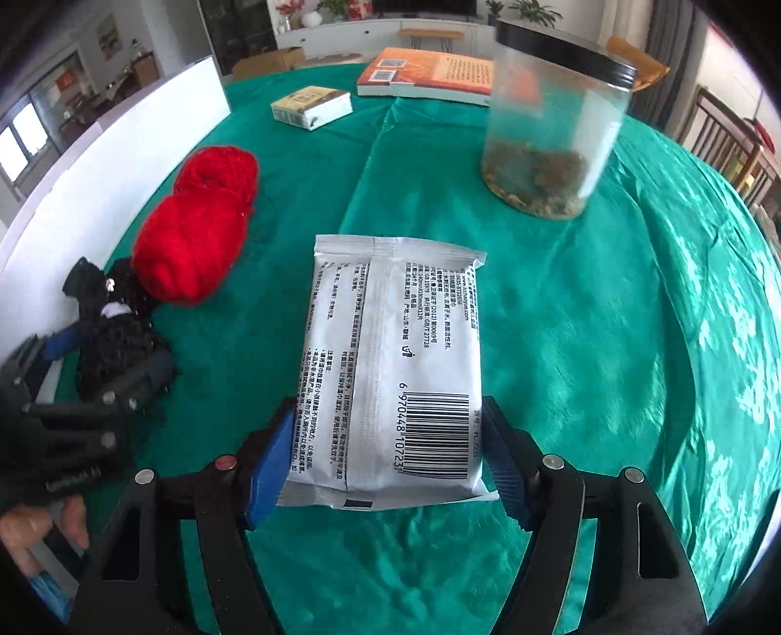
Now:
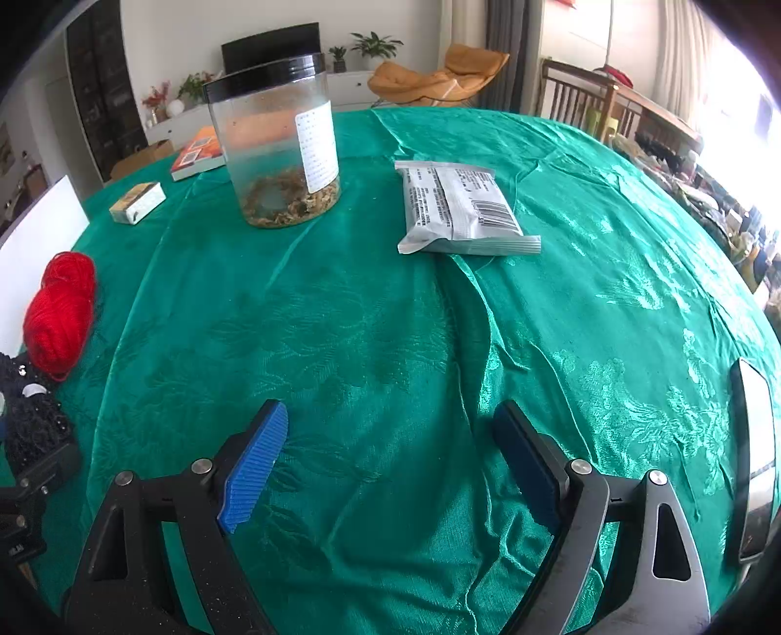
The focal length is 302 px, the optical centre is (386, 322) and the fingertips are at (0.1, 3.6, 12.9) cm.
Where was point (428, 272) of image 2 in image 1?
[662, 336]
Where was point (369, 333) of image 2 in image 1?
[624, 383]
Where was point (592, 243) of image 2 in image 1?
[743, 344]
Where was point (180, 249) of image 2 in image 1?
[400, 188]
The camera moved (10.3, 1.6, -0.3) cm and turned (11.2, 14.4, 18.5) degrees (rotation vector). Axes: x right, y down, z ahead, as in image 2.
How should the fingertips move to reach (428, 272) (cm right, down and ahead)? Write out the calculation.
Match in image 1: (662, 336)
Lens distortion: too large to triangulate
Depth ≈ 16.4 cm
Right of the camera = (x - centre x) * depth / focal length = (428 - 386) * 16.4 / 302 = 2.3 cm
Down from the camera = (y - centre y) * depth / focal length = (272 - 322) * 16.4 / 302 = -2.7 cm
Offset = (right, down, depth) - fingertips = (2.3, -2.7, 16.4) - (0.1, 3.6, 12.9) = (2.2, -6.3, 3.5) cm
If I closed now, would that point be between the fingertips? no
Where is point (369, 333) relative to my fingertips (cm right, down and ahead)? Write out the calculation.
Match in image 1: (624, 383)
Lens distortion: too large to triangulate
Depth ≈ 14.1 cm
Right of the camera = (x - centre x) * depth / focal length = (369 - 386) * 14.1 / 302 = -0.8 cm
Down from the camera = (y - centre y) * depth / focal length = (333 - 322) * 14.1 / 302 = 0.5 cm
Offset = (right, down, depth) - fingertips = (-0.8, 0.5, 14.1) - (0.1, 3.6, 12.9) = (-0.9, -3.1, 1.2) cm
If I closed now, would that point be between the fingertips? no
